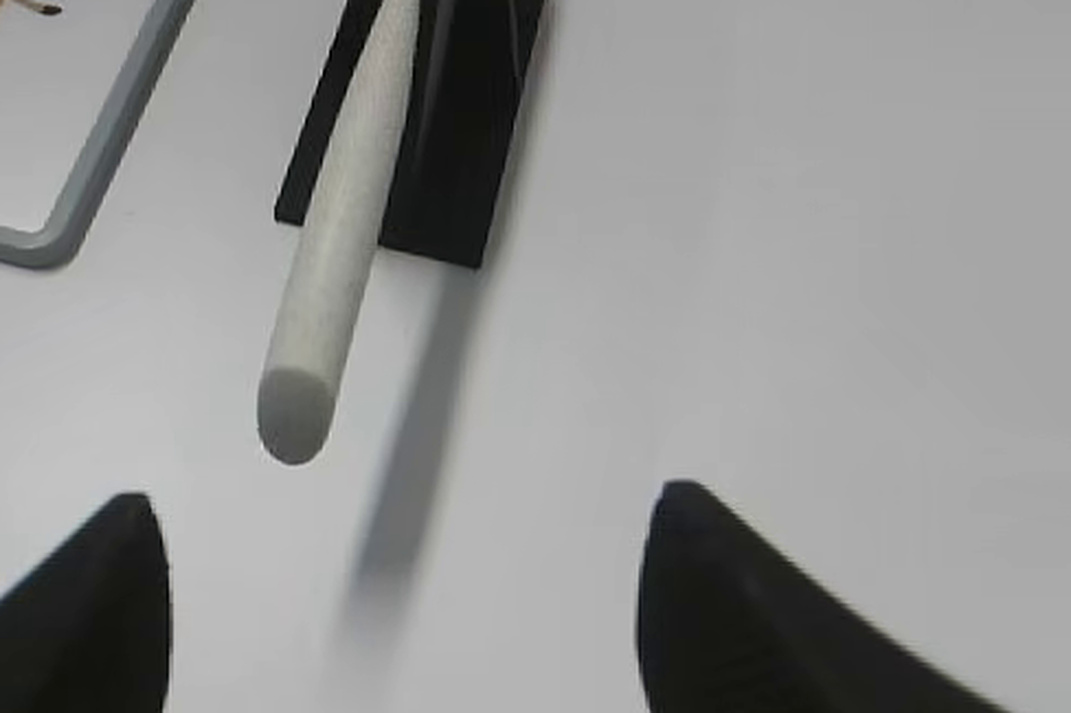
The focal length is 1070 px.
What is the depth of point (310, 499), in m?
0.348
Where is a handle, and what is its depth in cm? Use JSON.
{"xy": [319, 310], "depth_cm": 24.9}
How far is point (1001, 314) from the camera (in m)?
0.403
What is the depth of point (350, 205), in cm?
25.8
